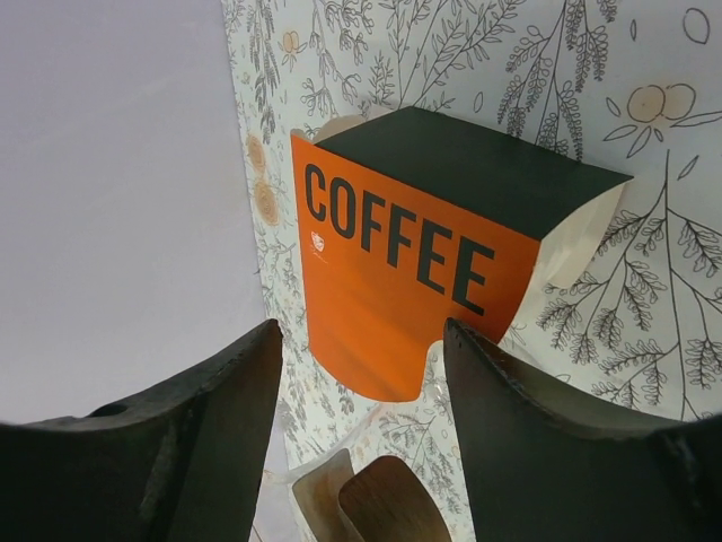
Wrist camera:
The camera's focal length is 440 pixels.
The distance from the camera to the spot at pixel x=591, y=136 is 14.6 centimetres.
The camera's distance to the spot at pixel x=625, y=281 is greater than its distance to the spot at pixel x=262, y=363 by 3.3 centimetres.
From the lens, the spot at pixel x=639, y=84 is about 13.0 centimetres away.
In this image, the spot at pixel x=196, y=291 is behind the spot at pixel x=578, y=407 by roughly 32.5 centimetres.
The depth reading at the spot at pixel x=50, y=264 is 31.3 centimetres.
